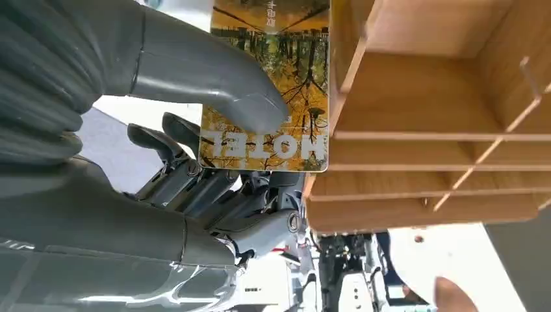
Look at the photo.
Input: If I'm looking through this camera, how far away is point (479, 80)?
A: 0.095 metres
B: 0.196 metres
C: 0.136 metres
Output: B
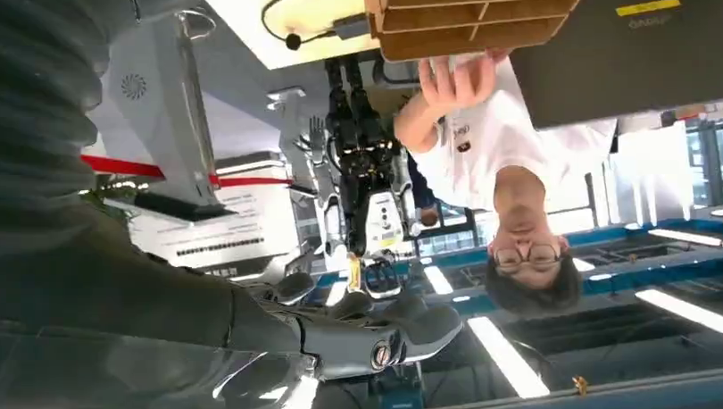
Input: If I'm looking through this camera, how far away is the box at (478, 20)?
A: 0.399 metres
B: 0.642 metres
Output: A
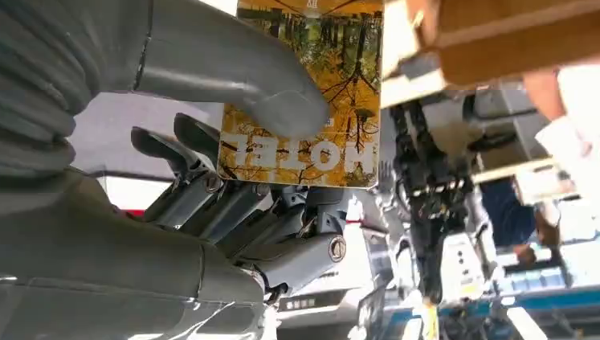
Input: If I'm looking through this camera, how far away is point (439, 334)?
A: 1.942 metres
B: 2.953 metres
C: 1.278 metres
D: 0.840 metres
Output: A
